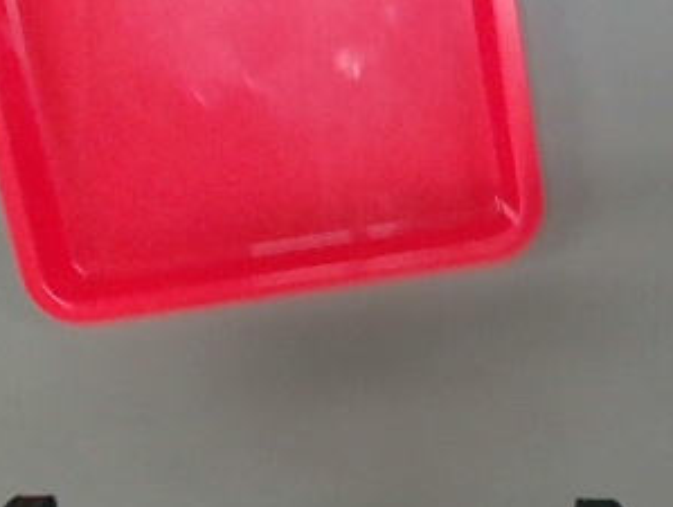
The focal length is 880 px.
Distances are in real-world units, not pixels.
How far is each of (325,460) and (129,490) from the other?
5.61 inches

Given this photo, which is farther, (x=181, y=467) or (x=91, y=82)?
(x=181, y=467)

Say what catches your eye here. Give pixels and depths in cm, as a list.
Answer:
- red tray (246, 64): 54.5 cm

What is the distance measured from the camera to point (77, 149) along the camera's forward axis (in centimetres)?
56.8

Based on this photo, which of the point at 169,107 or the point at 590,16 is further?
the point at 169,107

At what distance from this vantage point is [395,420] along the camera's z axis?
0.61 metres

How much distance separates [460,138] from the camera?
0.55 m

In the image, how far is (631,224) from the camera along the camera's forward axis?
557 millimetres

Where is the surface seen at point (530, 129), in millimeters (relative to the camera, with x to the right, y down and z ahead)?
(117, -75, 520)

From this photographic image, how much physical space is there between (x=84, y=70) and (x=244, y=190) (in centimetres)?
12.6

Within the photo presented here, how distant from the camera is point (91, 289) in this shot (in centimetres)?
58.4

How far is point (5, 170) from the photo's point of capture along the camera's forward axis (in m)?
0.55

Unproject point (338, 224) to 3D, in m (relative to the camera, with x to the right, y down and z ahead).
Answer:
(0.002, -0.020, 0.569)

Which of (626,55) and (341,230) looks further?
(341,230)

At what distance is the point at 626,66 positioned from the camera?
52.9 centimetres

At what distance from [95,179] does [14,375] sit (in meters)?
0.16

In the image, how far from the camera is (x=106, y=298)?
0.57 m

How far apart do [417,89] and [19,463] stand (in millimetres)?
386
